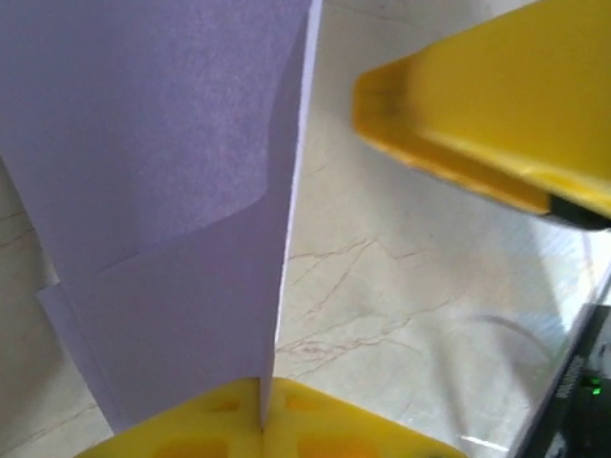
Camera-to-point at x=220, y=328 range?
4.9 inches

What distance is the paper plane at pixel x=147, y=134 from the camera at?
4.5 inches

Does the point at x=239, y=333 lie farther from the camera than the point at x=13, y=4? Yes or no?
yes

Judging by depth only, is the point at x=332, y=34 nearer to the viewer than the point at x=387, y=448? Yes or no?
no

Depth reading at the point at x=417, y=35?
8.3 inches

Estimate depth: the point at x=84, y=55.
4.1 inches

The point at x=387, y=448 is how far from the paper plane at pixel x=147, y=134?
3.3 inches

